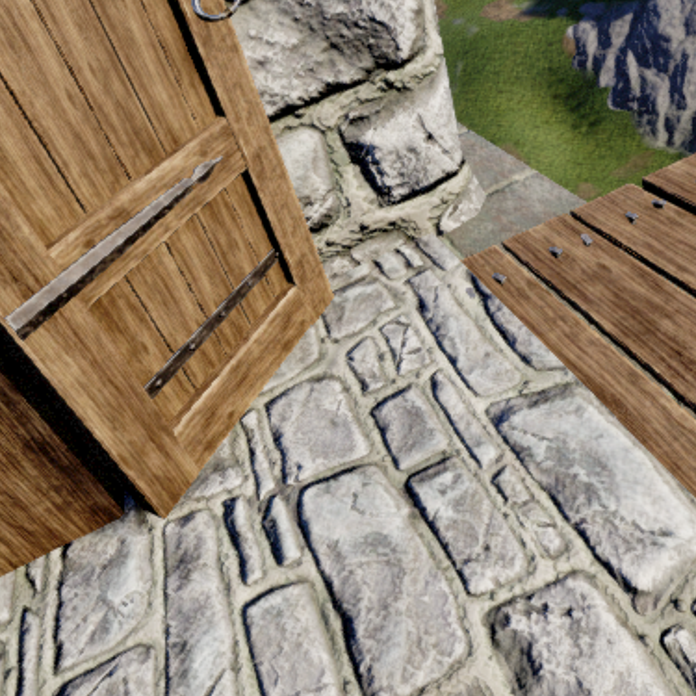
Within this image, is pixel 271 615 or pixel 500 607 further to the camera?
pixel 271 615

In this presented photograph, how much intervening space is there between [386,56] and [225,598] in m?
1.44

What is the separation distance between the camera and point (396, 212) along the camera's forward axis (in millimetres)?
1964

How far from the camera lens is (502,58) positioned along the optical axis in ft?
145

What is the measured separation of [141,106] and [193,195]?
232 mm

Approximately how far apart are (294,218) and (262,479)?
0.72 m

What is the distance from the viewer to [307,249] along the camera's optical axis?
179cm

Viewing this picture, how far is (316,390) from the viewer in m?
1.71

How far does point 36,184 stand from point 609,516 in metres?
1.30

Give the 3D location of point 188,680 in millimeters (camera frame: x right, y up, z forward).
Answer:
(-311, -631, 1287)

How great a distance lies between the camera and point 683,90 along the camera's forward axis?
37139 mm

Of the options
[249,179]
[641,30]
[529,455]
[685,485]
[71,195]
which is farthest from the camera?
[641,30]

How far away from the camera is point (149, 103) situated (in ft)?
4.13

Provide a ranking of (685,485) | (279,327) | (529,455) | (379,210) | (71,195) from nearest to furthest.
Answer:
1. (71,195)
2. (685,485)
3. (529,455)
4. (279,327)
5. (379,210)

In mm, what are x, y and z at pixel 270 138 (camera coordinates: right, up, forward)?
(-213, 575, 1549)

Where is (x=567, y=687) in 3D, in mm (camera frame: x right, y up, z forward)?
(364, -551, 1092)

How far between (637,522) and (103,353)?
1.13 metres

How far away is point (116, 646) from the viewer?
1378 millimetres

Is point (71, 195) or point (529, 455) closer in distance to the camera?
point (71, 195)

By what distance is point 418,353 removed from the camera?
66.8 inches

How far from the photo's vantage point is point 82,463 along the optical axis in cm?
148

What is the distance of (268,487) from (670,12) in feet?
159

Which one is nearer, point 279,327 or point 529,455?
point 529,455
